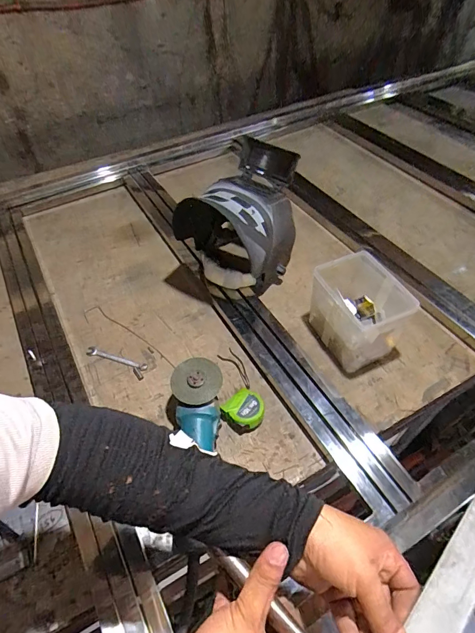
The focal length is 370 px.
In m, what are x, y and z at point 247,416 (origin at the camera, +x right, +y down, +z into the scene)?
(0.017, 0.172, 0.644)

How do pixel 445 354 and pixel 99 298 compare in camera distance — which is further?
pixel 99 298

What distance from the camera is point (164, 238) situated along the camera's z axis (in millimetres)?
1000

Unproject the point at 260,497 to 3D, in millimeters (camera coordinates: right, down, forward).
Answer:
(22, 168, 346)

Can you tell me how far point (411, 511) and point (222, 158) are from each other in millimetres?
1153

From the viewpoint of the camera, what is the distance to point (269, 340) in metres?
0.75

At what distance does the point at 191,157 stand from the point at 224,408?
903mm

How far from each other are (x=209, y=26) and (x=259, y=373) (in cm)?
185.8

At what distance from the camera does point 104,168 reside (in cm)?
109.8

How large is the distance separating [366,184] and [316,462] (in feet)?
2.79

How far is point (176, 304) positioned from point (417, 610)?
66.5 cm

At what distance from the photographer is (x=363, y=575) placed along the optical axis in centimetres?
31.2

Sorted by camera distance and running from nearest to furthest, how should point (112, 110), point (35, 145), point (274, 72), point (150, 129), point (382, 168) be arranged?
point (382, 168)
point (35, 145)
point (112, 110)
point (150, 129)
point (274, 72)

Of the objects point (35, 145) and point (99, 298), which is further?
point (35, 145)

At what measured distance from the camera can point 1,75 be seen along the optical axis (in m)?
1.19

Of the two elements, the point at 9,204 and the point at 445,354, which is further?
the point at 9,204

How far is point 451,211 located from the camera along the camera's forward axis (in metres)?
1.04

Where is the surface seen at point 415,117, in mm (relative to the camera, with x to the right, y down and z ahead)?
(667, -747, 1401)

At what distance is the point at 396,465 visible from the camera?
0.58 m

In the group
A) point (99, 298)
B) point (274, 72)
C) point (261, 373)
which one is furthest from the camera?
point (274, 72)

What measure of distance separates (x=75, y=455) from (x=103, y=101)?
69.29 inches

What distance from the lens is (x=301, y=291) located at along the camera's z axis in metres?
0.88

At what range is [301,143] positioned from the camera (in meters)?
1.29
